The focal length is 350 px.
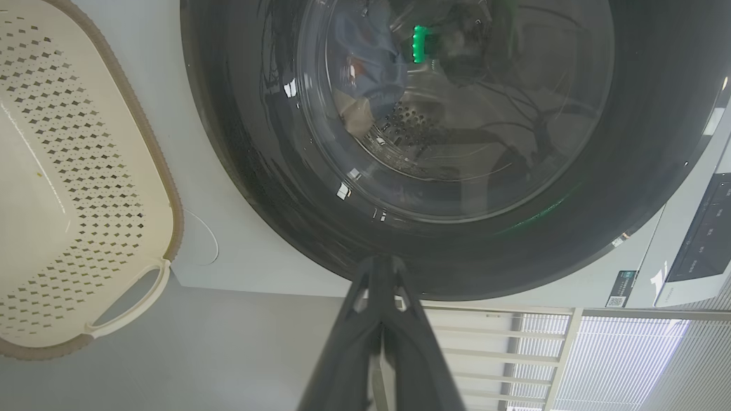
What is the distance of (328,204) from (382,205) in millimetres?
57

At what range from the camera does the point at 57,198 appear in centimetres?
40.3

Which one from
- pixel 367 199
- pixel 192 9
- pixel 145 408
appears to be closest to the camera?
pixel 192 9

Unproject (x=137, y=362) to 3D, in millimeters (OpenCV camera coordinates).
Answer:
(-315, 219, 486)

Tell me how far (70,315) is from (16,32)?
0.848ft

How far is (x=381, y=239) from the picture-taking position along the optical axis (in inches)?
14.47

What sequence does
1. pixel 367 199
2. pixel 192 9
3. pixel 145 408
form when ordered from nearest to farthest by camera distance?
1. pixel 192 9
2. pixel 367 199
3. pixel 145 408

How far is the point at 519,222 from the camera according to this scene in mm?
332

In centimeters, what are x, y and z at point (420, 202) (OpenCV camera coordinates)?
(6.0, -0.3, 36.7)

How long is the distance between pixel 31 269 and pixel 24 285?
0.022 metres

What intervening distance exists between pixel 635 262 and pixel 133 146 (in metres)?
0.546

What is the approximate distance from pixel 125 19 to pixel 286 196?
23.0cm

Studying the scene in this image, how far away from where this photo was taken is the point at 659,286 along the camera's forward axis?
343 mm

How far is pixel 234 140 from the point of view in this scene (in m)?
0.336

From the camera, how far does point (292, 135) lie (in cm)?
33.9

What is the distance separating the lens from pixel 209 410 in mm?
622

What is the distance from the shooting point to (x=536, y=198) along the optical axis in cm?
32.1

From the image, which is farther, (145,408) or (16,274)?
(145,408)

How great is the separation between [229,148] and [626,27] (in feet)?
1.185

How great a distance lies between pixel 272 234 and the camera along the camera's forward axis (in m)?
0.444

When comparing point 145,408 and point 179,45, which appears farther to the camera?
point 145,408

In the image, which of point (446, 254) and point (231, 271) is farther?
point (231, 271)

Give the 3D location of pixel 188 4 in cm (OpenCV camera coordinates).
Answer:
(-14.4, -16.4, 28.1)
